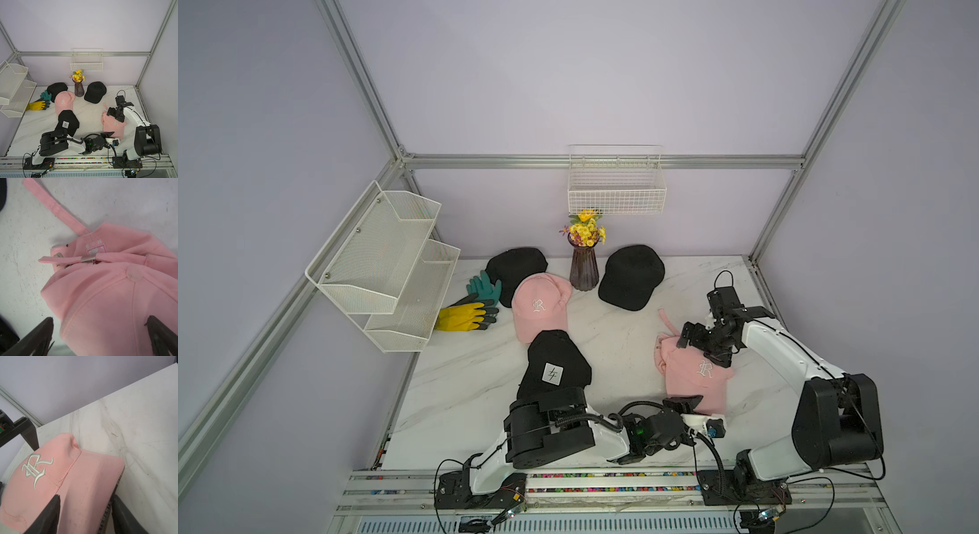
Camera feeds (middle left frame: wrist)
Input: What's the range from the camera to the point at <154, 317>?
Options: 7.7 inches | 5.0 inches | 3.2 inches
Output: 3.2 inches
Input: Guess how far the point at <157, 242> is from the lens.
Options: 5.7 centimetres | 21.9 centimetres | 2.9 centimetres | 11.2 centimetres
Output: 11.2 centimetres
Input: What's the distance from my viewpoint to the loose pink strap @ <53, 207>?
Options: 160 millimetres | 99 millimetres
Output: 160 millimetres
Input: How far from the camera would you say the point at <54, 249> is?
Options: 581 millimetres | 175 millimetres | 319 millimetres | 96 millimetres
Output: 175 millimetres
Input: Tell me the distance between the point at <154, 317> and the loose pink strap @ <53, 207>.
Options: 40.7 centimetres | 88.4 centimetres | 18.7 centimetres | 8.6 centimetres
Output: 18.7 centimetres
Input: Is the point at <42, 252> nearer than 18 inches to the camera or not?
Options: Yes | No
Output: Yes
